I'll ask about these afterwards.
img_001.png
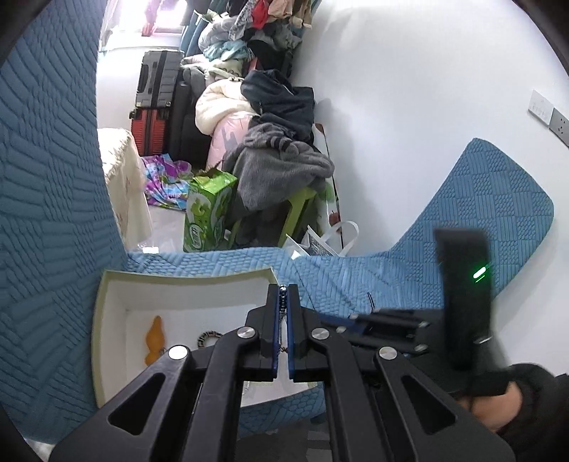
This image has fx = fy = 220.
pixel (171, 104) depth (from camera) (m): 1.075
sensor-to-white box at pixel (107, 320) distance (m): 0.193
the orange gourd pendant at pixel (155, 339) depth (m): 0.253
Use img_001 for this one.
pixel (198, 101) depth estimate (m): 1.003
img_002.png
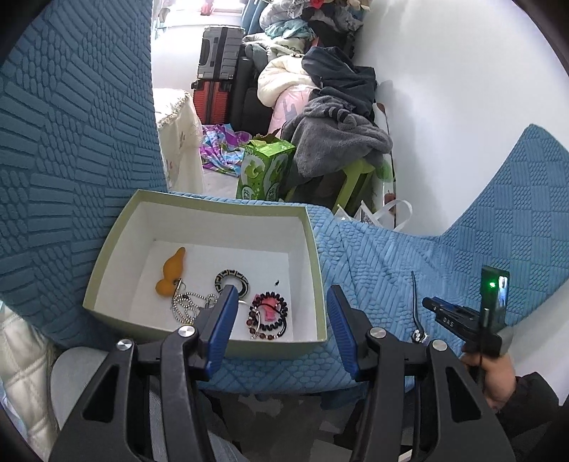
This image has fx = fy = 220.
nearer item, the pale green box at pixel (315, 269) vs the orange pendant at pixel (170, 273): pale green box
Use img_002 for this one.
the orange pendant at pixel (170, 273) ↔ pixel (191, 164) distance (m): 0.545
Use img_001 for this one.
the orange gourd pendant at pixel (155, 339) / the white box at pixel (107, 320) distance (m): 0.083
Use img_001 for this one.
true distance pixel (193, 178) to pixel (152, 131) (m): 0.828
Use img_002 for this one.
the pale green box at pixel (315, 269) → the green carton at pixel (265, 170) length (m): 0.588
